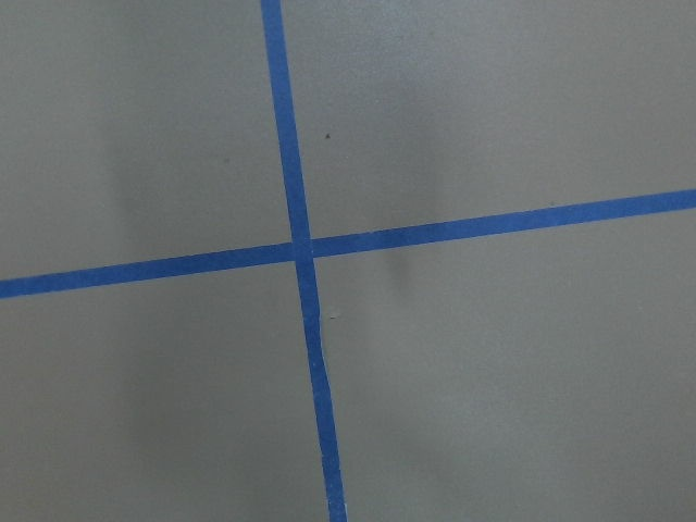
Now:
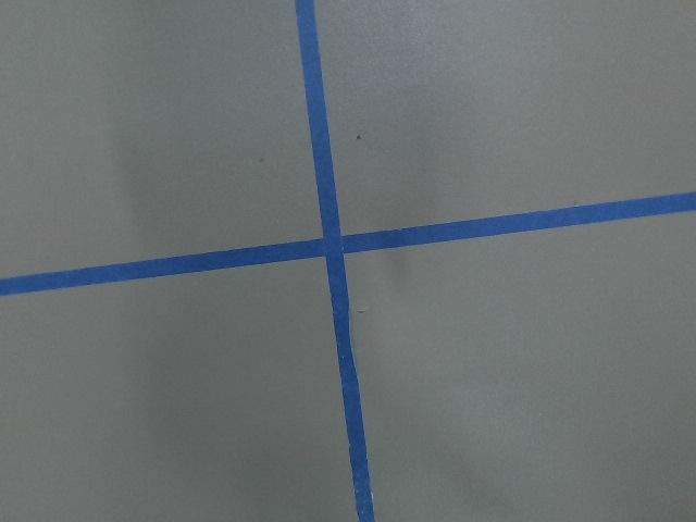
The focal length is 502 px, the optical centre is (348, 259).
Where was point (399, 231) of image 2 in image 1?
[371, 233]
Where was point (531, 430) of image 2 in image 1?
[508, 437]
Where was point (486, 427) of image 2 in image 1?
[463, 435]
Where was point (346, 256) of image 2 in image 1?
[316, 260]
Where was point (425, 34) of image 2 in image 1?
[396, 28]
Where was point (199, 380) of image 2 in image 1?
[165, 390]
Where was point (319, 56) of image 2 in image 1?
[285, 51]
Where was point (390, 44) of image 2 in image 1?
[360, 38]
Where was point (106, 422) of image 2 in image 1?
[68, 434]
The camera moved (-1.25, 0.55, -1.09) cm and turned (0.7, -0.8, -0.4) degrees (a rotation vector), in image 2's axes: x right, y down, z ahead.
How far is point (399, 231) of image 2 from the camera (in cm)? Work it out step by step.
Same point in image 1: (371, 233)
Lens distortion: small
With the camera's turn undone = (371, 233) rotated by (-0.7, 0.8, 0.4) degrees = (378, 239)
Shift in x = 378 − 399 = -21 px
Pixels from centre = 378 − 348 = 30 px
Depth = (focal length × move right − pixels from centre × move ahead) / shift = (502 × (-1.25) − 30 × (-1.09)) / (-21) = (-627.5 − (-32.7)) / (-21) = -594.8 / (-21) = 28.3 cm
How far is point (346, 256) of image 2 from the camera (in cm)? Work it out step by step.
Same point in image 1: (316, 260)
Lens distortion: small
With the camera's turn undone = (316, 260) rotated by (-0.7, 0.8, 0.4) degrees = (323, 266)
Shift in x = 323 − 346 = -23 px
Pixels from centre = 323 − 348 = -25 px
Depth = (focal length × move right − pixels from centre × move ahead) / shift = (502 × (-1.25) − (-25) × (-1.09)) / (-23) = (-627.5 − 27.25) / (-23) = -654.75 / (-23) = 28.5 cm
